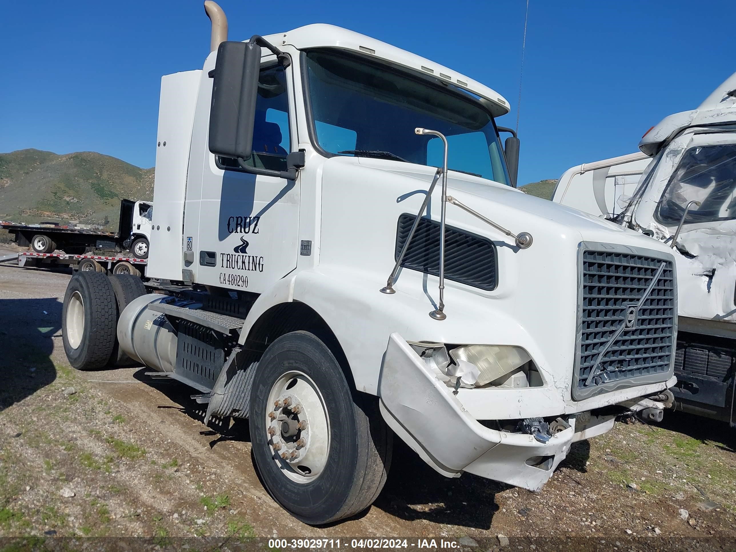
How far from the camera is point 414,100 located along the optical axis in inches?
152

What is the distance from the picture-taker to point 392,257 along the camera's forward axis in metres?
2.94

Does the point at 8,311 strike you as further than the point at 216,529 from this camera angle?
Yes

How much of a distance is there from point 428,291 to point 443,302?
0.86 ft

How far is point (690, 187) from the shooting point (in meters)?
5.53

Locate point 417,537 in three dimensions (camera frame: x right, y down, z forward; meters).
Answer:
(0.28, 1.48, 3.11)

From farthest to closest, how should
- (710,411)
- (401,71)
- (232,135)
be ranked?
(710,411)
(401,71)
(232,135)

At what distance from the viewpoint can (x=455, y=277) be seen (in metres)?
2.77

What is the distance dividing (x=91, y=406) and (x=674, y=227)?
5.71m

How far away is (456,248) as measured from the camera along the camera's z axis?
2.77m

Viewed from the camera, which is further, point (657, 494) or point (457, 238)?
point (657, 494)

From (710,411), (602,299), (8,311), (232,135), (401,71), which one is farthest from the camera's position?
(8,311)

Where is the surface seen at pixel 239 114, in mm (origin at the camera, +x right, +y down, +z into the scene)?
(-740, -933, 3178)

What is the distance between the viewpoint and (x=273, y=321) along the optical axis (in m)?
3.51

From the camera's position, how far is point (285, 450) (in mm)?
3125

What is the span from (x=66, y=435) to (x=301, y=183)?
2641 mm

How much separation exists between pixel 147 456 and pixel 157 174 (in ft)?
8.12

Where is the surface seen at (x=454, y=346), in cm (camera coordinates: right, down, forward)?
(39, 32, 251)

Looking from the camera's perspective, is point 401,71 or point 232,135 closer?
point 232,135

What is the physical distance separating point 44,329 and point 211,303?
4.61 m

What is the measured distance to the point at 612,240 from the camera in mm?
2756

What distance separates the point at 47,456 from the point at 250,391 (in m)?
1.43

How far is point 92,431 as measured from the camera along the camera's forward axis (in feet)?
13.9
